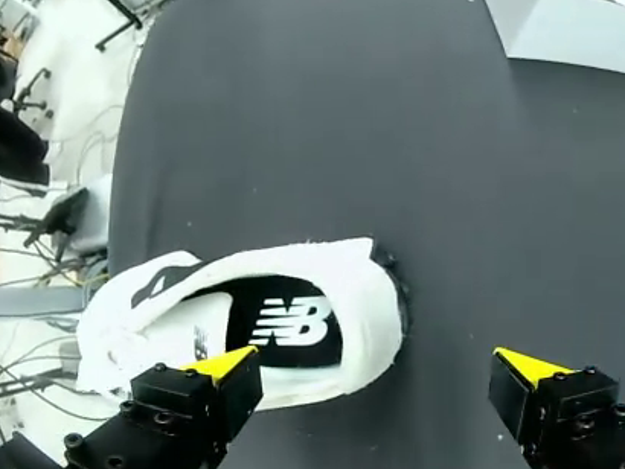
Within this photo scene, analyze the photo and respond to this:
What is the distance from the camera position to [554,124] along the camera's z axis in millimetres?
198

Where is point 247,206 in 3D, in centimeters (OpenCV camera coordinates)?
(-5.2, -2.2, 25.2)

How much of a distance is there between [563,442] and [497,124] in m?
0.231

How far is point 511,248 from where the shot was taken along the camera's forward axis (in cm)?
20.0

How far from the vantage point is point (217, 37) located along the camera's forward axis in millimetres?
286

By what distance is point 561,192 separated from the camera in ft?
0.632

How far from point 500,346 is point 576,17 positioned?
264 millimetres

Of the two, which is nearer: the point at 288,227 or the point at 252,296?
the point at 252,296

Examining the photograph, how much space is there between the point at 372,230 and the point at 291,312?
0.274ft

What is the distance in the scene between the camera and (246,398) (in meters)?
0.095

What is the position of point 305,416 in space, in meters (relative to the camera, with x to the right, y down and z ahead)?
(-0.011, 0.142, 0.226)

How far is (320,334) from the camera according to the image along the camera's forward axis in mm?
181

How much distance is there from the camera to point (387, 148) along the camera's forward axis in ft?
0.754

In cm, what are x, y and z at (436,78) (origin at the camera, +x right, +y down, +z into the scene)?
(9.5, -12.9, 22.6)

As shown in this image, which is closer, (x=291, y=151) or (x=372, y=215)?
(x=372, y=215)

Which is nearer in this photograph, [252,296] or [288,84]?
[252,296]

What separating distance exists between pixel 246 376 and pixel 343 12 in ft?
0.993

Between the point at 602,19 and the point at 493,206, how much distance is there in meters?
0.187

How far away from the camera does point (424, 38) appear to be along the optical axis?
0.232m

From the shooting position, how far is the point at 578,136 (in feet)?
0.627

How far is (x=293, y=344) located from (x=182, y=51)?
31.9cm
